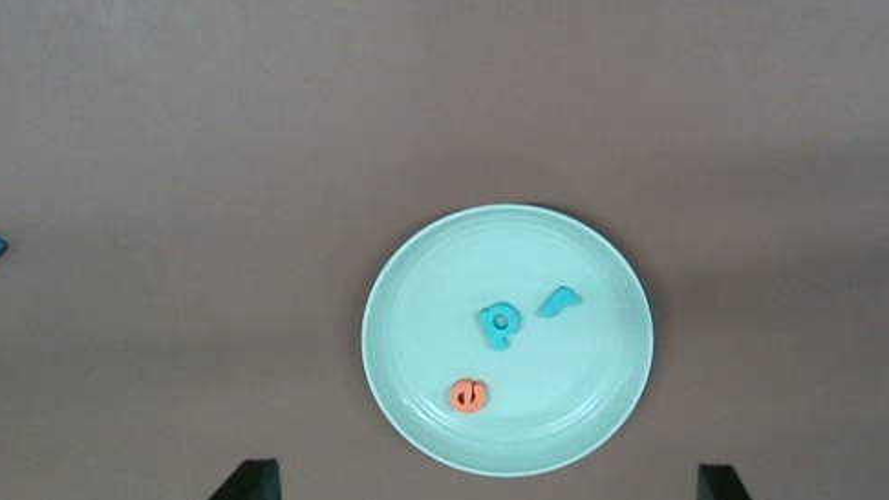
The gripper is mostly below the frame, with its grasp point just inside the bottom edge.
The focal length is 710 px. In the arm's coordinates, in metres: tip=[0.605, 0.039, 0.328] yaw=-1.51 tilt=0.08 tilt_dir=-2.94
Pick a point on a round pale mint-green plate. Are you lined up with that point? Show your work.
Round pale mint-green plate: at (567, 376)
Going straight down, the gripper lands at: (516, 218)
Gap right in the image ≈ 0.035 m
Gap up in the image ≈ -0.117 m
Image right, in the arm's axes = (cos(yaw), sin(yaw)) = (cos(-1.51), sin(-1.51)) = (0.061, -0.998)
Image up, in the arm's axes = (-sin(yaw), cos(yaw)) = (0.998, 0.061)
Move = gap right · image right + gap up · image up = 0.035 · (0.061, -0.998) + (-0.117) · (0.998, 0.061) = (-0.115, -0.042) m
Goal = tip + move = (0.605, 0.039) + (-0.115, -0.042) = (0.490, -0.003) m
Length of the move = √((-0.115)² + (-0.042)²) = 0.122 m
Lined up (within 0.02 m)? 0.122 ≥ 0.02, so no
